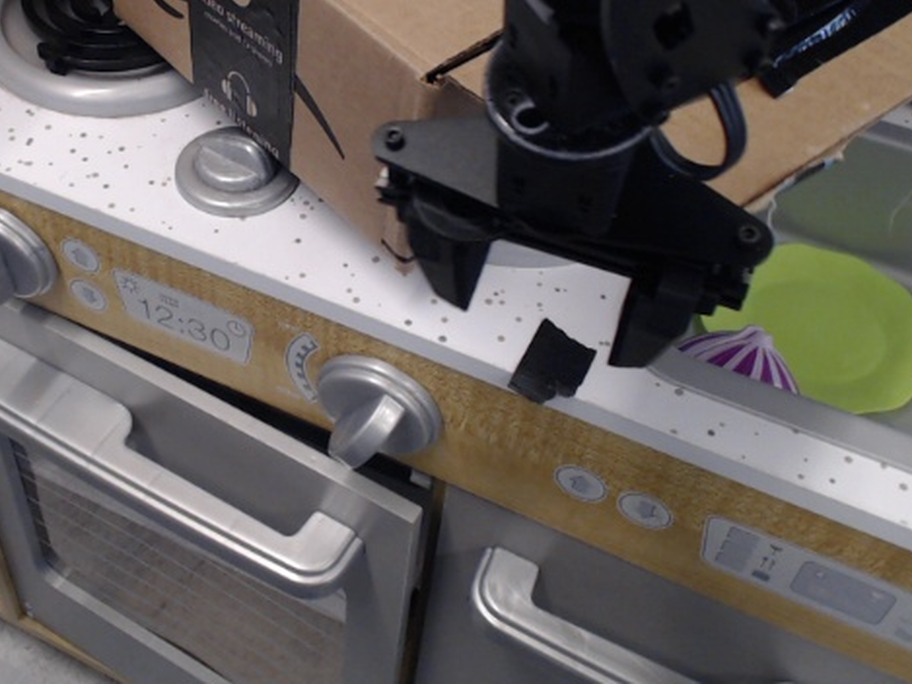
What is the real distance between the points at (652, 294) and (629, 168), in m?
0.035
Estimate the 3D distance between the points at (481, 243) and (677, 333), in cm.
7.0
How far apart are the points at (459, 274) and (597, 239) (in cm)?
5.6
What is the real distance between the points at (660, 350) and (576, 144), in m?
0.097
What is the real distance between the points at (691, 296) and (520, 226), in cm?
4.7
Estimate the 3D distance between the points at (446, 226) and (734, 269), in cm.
7.4
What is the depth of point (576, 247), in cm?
31.3
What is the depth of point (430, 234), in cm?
31.9
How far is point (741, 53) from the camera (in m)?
0.238
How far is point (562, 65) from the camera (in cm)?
23.5
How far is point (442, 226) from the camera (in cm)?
31.7
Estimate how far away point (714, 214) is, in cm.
29.0
